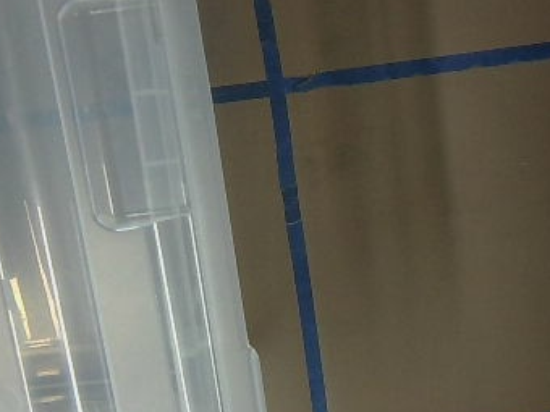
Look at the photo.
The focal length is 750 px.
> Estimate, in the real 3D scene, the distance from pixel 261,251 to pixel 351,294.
65mm
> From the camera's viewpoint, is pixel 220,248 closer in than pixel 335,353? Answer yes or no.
Yes
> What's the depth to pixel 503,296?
474mm
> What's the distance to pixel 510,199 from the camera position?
467mm
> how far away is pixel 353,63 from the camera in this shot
464mm
